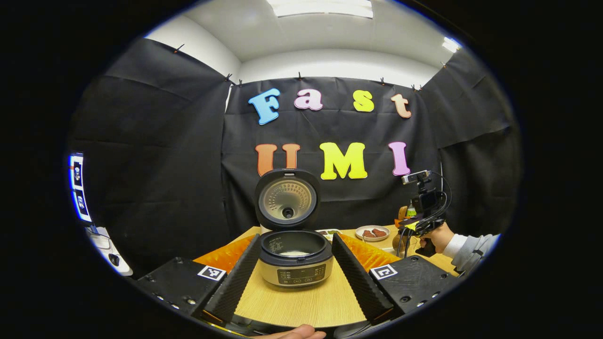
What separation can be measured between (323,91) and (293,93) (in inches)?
9.94

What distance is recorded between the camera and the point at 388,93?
1.027 meters

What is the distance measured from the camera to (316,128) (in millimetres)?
1059

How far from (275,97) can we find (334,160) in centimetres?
74.8

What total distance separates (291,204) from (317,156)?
622 millimetres

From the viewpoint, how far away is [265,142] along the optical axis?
1.048 m

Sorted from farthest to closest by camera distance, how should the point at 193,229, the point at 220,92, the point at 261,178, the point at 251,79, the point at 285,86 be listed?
the point at 251,79, the point at 285,86, the point at 220,92, the point at 193,229, the point at 261,178

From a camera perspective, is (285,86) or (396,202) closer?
(396,202)

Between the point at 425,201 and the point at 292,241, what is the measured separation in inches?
17.86

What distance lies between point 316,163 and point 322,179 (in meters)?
0.138

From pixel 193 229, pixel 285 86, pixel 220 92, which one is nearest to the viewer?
pixel 193 229

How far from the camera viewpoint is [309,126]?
1060mm

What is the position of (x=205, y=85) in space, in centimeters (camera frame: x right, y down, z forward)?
(-73.3, -74.3, 77.3)

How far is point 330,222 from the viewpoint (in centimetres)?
99.0

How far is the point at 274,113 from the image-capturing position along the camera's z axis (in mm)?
1059

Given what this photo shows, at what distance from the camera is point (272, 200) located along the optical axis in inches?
18.79

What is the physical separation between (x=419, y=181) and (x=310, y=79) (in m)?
1.231

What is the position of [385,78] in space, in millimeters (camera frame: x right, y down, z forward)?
(843, -1078, 1050)

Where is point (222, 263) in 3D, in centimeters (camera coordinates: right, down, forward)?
(-5.8, 7.6, 7.7)

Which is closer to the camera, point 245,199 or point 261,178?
point 261,178

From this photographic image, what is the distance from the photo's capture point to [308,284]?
285 mm

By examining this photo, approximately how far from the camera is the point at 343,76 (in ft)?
3.617

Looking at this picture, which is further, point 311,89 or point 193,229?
point 311,89
